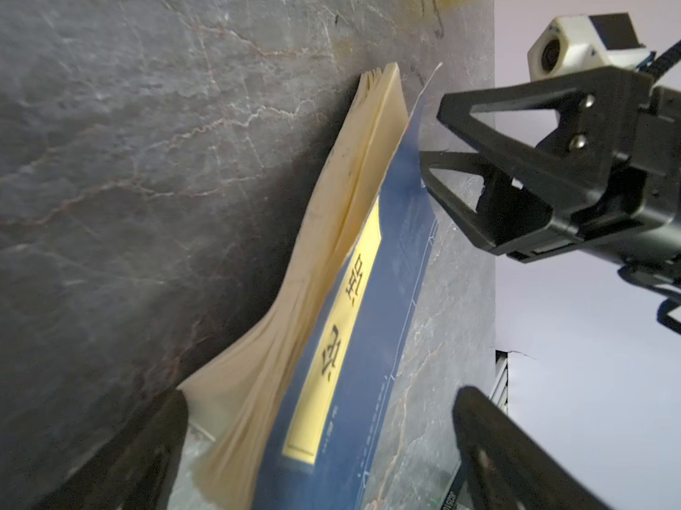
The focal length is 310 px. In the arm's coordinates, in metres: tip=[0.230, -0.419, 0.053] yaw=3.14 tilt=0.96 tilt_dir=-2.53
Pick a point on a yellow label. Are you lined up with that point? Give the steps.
Yellow label: pixel (330, 344)
Spot straight below the gripper: (297, 403)
Error right in the image: about 0.018 m
Error up in the image: about 0.014 m
Image right, in the arm's axes = (cos(yaw), sin(yaw)) = (cos(3.14), sin(3.14)) = (-1.000, 0.002)
Image up, in the arm's axes = (-sin(yaw), cos(yaw)) = (-0.002, -1.000)
Move = error right * image right + error up * image up = 0.018 * (-1.000, 0.002) + 0.014 * (-0.002, -1.000) = (-0.018, -0.014) m
New position = tip + move = (0.230, -0.419) + (-0.018, -0.014) = (0.212, -0.433) m
Length of the move = sqrt((-0.018)^2 + (-0.014)^2) = 0.023 m
Lined up (within 0.02 m)? 0.023 >= 0.02, so no
